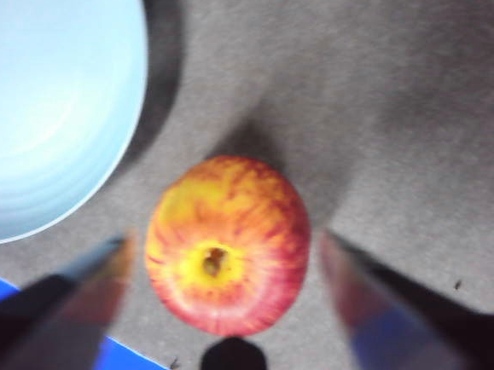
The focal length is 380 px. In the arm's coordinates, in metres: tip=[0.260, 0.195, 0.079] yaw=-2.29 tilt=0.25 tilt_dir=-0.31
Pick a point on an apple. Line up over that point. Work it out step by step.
Apple: at (229, 245)
Going straight down, the gripper lands at: (227, 238)
Offset right in the image ≈ 0.001 m
Offset up in the image ≈ -0.003 m
Image right, in the arm's axes = (cos(yaw), sin(yaw)) = (cos(-2.29), sin(-2.29)) = (-0.659, -0.752)
Image up, in the arm's axes = (-sin(yaw), cos(yaw)) = (0.752, -0.659)
Move = offset right * image right + offset up * image up = 0.001 * (-0.659, -0.752) + (-0.003) * (0.752, -0.659) = (-0.003, 0.001) m
New position = tip + move = (0.260, 0.195) + (-0.003, 0.001) = (0.257, 0.196) m
Length of the move = sqrt((-0.003)^2 + 0.001^2) = 0.003 m
Lined up already (within 0.02 m)? 0.003 < 0.02, so yes
